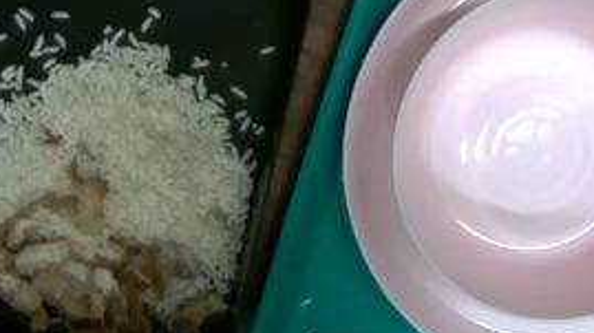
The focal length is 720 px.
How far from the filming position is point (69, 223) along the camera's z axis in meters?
0.29

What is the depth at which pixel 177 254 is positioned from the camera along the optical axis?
0.30m

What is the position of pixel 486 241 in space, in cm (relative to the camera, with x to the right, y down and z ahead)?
(7.9, 3.1, 28.9)

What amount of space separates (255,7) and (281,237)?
0.09 metres

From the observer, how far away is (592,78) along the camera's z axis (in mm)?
276

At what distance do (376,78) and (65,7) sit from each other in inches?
4.98

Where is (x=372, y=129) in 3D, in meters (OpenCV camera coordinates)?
(0.030, -0.014, 0.278)

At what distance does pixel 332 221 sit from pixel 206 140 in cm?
6.1

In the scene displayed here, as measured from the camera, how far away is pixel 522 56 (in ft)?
0.91

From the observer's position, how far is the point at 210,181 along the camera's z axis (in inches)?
11.72

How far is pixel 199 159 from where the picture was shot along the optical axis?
0.30 metres

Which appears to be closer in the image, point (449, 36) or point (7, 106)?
point (449, 36)

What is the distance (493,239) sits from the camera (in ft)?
0.95

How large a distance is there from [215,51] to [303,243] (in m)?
0.09

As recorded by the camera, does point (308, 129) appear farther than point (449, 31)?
Yes

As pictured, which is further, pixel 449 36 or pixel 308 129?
pixel 308 129

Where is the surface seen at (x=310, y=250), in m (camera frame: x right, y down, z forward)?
(0.006, 0.035, 0.302)

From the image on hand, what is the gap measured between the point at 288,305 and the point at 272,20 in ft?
0.38

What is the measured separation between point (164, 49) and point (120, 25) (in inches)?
0.76

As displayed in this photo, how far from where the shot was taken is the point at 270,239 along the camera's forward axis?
30.3 centimetres

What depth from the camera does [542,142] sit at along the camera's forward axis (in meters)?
0.28
